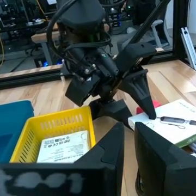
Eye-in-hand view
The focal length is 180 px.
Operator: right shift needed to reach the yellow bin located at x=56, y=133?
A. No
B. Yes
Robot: A.
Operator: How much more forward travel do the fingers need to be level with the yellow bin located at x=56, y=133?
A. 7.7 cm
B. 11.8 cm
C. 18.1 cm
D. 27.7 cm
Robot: C.
